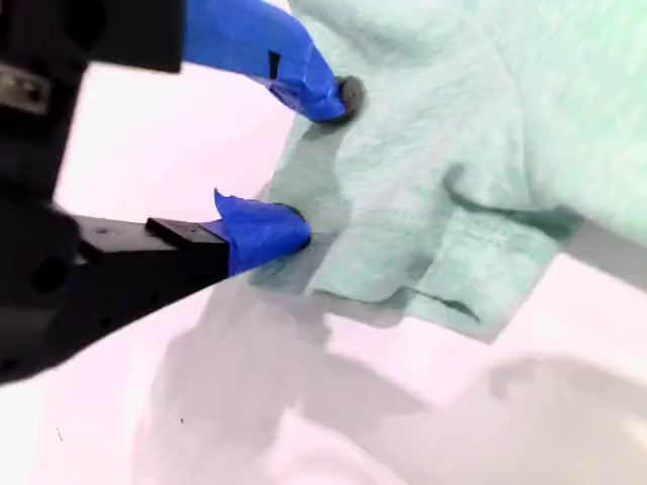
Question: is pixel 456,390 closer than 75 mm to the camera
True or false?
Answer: False

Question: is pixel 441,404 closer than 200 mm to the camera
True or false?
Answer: True

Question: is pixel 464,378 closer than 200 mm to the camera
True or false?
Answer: True

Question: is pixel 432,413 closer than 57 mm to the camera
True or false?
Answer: False

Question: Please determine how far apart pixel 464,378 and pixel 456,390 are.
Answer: Between pixel 464,378 and pixel 456,390, the distance is 0.4 cm.

